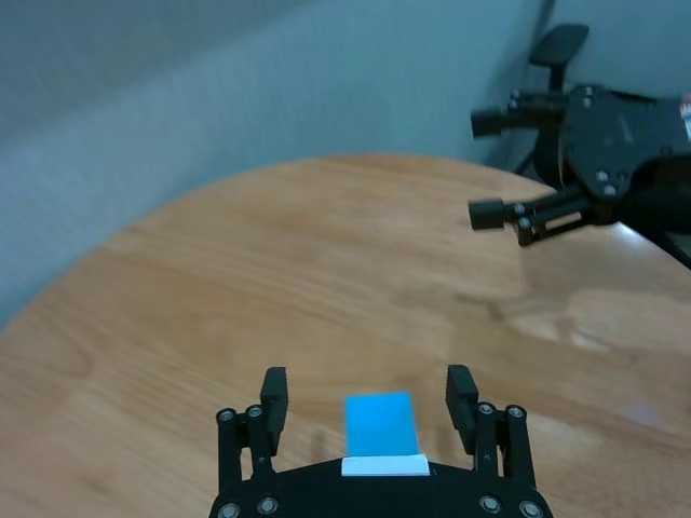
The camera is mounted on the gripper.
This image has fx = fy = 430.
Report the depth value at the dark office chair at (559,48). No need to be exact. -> 957 mm
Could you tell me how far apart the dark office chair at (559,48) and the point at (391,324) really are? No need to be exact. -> 950 mm
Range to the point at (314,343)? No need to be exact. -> 320 mm
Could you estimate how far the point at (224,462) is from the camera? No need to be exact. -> 130 mm
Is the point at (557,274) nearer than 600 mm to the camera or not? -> yes
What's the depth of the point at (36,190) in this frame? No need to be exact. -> 359 mm
